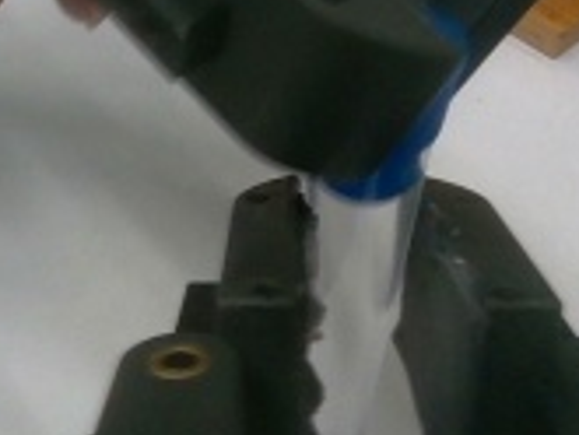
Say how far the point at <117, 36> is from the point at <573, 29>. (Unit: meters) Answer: ~0.197 m
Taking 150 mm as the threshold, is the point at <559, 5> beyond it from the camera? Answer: yes
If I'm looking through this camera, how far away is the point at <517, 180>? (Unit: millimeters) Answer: Approximately 285 mm.
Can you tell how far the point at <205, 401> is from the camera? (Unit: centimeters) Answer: Estimated at 6.4 cm.
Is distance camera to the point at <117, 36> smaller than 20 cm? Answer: no
